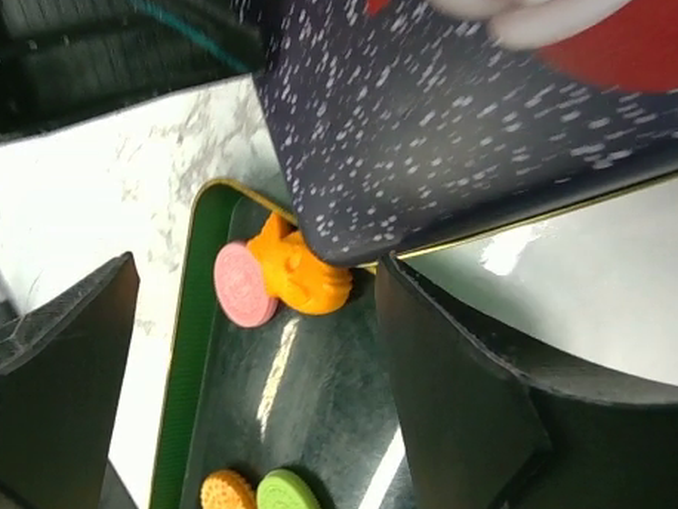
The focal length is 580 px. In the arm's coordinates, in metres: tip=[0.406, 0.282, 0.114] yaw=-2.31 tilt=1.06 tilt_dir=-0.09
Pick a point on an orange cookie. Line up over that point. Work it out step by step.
Orange cookie: at (228, 505)
Spot straight below the gripper: (329, 256)
Error right in the picture ≈ -0.128 m
Error up in the picture ≈ -0.171 m
Picture right, in the arm's axes = (cos(yaw), sin(yaw)) = (cos(-2.31), sin(-2.31)) = (-0.674, -0.739)
Picture up, in the arm's axes = (-sin(yaw), cos(yaw)) = (0.739, -0.674)
Move = error right × picture right + error up × picture up = -0.128 × (-0.674, -0.739) + (-0.171) × (0.739, -0.674) = (-0.040, 0.210) m
Goal = tip + move = (0.406, 0.282) + (-0.040, 0.210) = (0.366, 0.492) m
Length of the move = √((-0.040)² + 0.210²) = 0.214 m
Lined up to begin with (within 0.02 m)? 0.214 ≥ 0.02, so no
